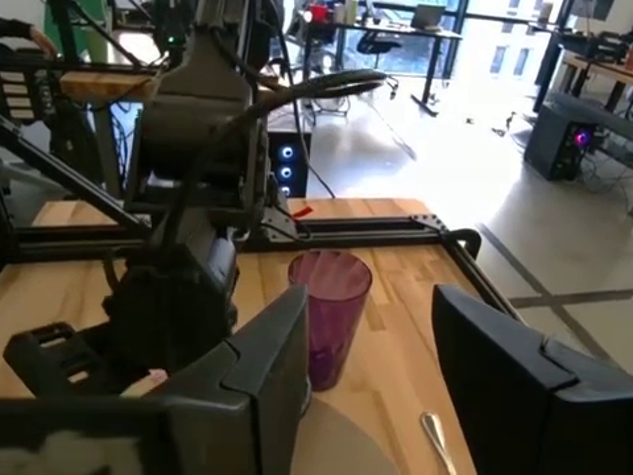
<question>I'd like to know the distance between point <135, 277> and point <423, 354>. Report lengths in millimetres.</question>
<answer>~449 mm</answer>
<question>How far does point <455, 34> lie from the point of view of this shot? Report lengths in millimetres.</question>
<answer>~4126 mm</answer>
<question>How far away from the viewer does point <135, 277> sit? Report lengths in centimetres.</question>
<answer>~22.7 cm</answer>
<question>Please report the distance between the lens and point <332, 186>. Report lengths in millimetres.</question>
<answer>~2840 mm</answer>
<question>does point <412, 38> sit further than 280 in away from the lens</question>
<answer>No</answer>
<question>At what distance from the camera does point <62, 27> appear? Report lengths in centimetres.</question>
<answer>~153.7 cm</answer>
